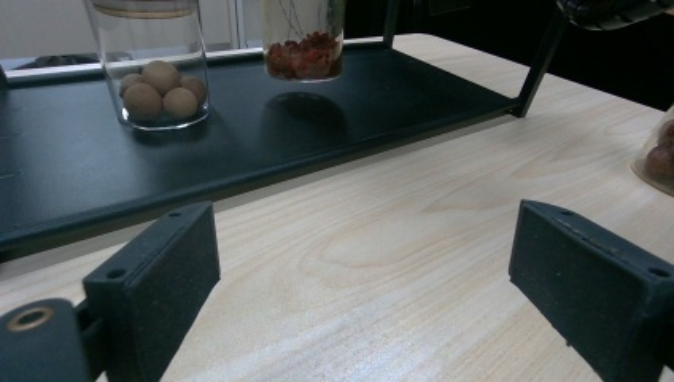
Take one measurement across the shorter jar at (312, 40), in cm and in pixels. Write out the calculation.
Real span ~ 6.1 cm
Edge pixels: (263, 40), (342, 40)
Apparent span = 342 - 263 = 79 px
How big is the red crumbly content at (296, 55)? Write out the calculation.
Real span ~ 5.6 cm
Edge pixels: (267, 55), (339, 55)
Apparent span = 339 - 267 = 72 px
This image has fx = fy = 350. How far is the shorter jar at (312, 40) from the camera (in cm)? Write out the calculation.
Distance = focal length * real span / apparent span = 350 * 6.1 / 79 = 27.0 cm
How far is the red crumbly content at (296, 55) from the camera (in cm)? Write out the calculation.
Distance = focal length * real span / apparent span = 350 * 5.6 / 72 = 27.2 cm
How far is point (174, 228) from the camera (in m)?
0.08
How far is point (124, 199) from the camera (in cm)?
17.5
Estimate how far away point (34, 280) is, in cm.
14.3
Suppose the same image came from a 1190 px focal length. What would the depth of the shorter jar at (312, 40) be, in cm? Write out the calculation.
Distance = focal length * real span / apparent span = 1190 * 6.1 / 79 = 91.9 cm
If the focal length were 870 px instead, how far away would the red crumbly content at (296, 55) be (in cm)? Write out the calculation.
Distance = focal length * real span / apparent span = 870 * 5.6 / 72 = 67.7 cm
